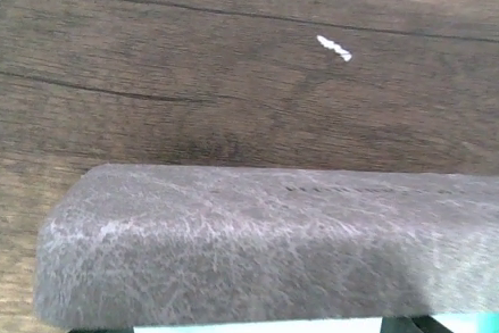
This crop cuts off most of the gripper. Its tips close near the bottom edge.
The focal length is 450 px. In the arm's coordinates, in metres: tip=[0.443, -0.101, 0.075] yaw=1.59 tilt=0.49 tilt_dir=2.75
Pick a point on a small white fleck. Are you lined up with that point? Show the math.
Small white fleck: at (331, 44)
Where the gripper would land: (220, 268)
Offset right in the picture ≈ 0.043 m
Offset up in the picture ≈ 0.080 m
Picture right, in the arm's axes = (cos(yaw), sin(yaw)) = (cos(1.59), sin(1.59)) = (-0.019, 1.000)
Picture up, in the arm's axes = (-sin(yaw), cos(yaw)) = (-1.000, -0.019)
Move = offset right · picture right + offset up · picture up = 0.043 · (-0.019, 1.000) + 0.080 · (-1.000, -0.019) = (-0.081, 0.041) m
Target = tip + move = (0.443, -0.101) + (-0.081, 0.041) = (0.362, -0.060) m
Length of the move = √((-0.081)² + 0.041²) = 0.091 m
Lined up (within 0.02 m)? 0.091 ≥ 0.02, so no
